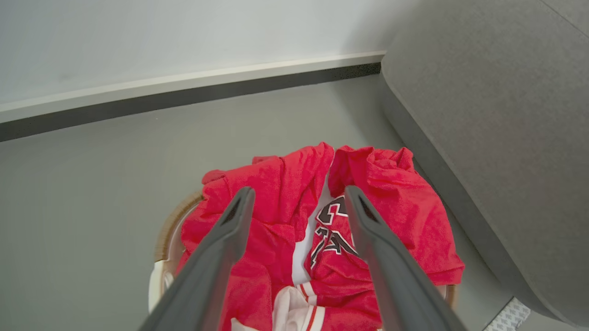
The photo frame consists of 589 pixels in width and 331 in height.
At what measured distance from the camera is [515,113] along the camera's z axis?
283mm

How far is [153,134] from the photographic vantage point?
1.406 ft

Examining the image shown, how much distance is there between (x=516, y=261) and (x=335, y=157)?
334 millimetres

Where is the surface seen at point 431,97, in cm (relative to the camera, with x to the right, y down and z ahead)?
(23.9, -13.7, 38.3)

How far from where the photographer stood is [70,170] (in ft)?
1.20

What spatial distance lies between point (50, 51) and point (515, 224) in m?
0.72

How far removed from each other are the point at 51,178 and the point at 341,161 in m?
0.47

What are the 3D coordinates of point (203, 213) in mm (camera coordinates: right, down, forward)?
(-90, 37, 222)

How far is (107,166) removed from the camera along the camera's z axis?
383mm

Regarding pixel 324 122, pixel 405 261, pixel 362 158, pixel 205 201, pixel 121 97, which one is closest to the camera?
pixel 405 261

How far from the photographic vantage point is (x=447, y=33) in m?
0.34

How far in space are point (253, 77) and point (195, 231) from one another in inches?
14.55

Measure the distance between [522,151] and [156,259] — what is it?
1.485 feet

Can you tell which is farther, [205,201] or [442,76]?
[442,76]

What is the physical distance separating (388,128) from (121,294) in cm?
61.3

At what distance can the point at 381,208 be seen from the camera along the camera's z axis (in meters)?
0.25

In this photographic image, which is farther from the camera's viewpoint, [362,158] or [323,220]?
[323,220]

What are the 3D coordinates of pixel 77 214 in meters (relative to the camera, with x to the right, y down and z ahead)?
(-0.342, 0.062, 0.339)

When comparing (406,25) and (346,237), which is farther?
(406,25)

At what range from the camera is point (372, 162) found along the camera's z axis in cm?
26.3

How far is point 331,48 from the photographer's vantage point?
0.51m

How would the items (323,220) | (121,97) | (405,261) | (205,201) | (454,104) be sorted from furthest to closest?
(121,97) > (454,104) > (323,220) > (205,201) > (405,261)

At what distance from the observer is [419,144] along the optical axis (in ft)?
1.45
